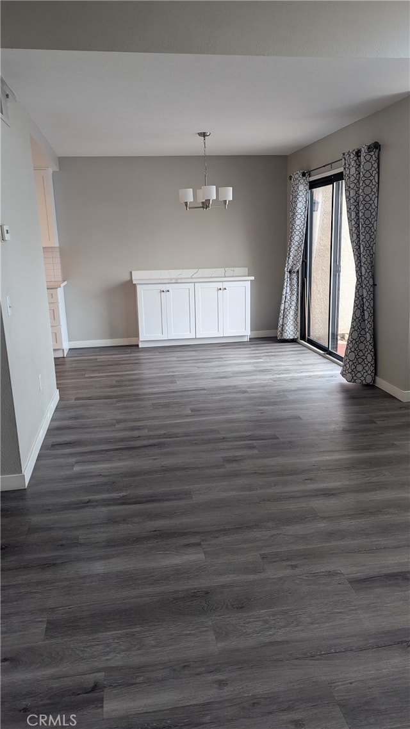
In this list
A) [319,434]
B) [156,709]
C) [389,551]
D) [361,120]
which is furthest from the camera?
[361,120]

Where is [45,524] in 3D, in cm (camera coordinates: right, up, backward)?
(-86, -86, -276)

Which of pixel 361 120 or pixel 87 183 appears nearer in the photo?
pixel 361 120

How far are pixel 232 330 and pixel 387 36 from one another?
4.29 metres

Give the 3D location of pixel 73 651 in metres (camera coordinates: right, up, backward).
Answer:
(-0.49, -1.06, -1.90)

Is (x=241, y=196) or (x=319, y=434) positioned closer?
(x=319, y=434)

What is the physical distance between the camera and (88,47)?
9.59 feet

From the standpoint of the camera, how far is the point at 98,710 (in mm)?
1657

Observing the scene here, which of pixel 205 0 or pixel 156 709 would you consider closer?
pixel 156 709

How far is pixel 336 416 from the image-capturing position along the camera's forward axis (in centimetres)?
420

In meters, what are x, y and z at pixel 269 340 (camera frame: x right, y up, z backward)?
(0.92, 0.34, -7.33)

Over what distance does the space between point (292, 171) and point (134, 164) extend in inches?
83.7

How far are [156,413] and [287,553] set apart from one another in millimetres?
2186

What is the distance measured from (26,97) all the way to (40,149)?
1.48m

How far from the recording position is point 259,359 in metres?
6.19

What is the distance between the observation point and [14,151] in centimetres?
350

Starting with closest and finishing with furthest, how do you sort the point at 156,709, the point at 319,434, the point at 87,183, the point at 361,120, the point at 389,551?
the point at 156,709 → the point at 389,551 → the point at 319,434 → the point at 361,120 → the point at 87,183

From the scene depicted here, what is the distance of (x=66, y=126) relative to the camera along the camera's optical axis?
4820 millimetres

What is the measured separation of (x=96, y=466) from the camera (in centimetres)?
346

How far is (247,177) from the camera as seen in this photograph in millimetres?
7066

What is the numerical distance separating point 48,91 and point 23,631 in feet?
11.2

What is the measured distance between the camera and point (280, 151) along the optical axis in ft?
22.1

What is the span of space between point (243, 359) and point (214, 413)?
198 cm
